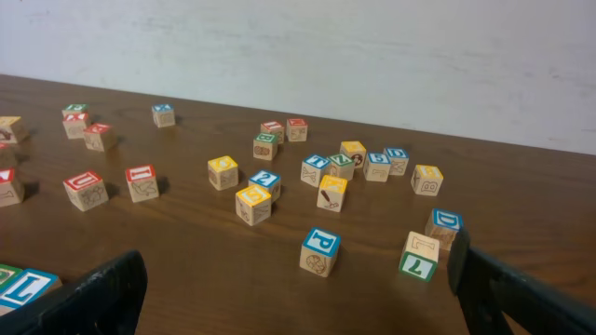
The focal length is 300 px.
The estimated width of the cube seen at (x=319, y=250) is 32 millimeters.
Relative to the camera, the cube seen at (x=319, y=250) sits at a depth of 276 millimeters.
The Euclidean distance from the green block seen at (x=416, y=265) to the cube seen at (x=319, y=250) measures 96 millimeters.
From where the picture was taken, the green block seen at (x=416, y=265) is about 288 millimeters away.
